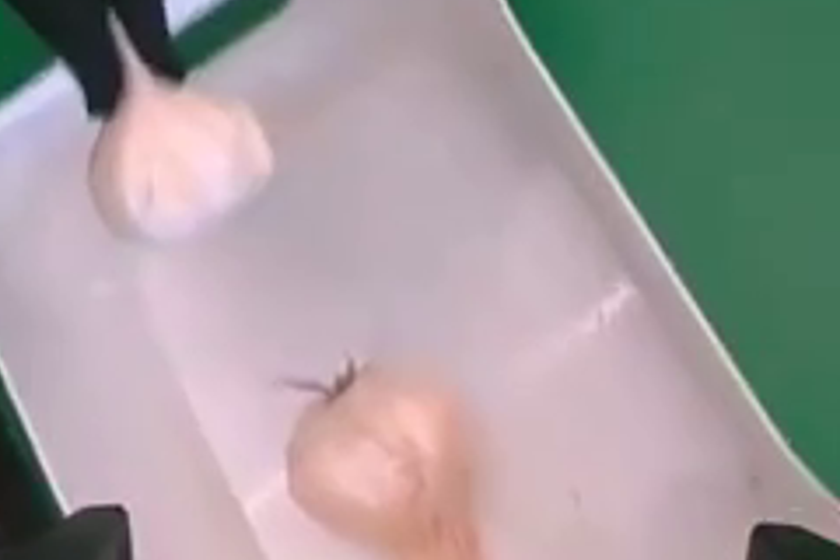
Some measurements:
> How much distance separates the camera from the garlic bulb?
Around 20.1 centimeters.
> 4 centimeters of clearance, enough for the garlic bulb?
yes
